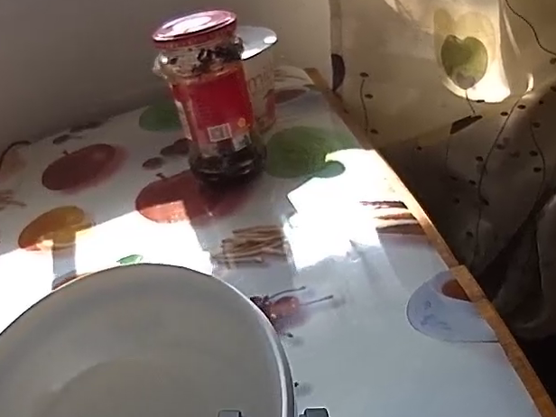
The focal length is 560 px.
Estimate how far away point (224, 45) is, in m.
0.383
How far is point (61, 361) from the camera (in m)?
0.165
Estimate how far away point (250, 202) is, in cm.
43.1
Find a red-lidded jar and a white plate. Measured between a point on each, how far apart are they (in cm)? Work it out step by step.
Red-lidded jar: at (201, 53), depth ≈ 37.9 cm
White plate: at (96, 400), depth ≈ 16.3 cm
Difference in the image plane ≈ 20.3 cm
Depth difference = 37.9 - 16.3 = 21.6 cm
Distance = sqrt(difference in the image plane^2 + depth difference^2) = sqrt(20.3^2 + 21.6^2) = 29.6 cm
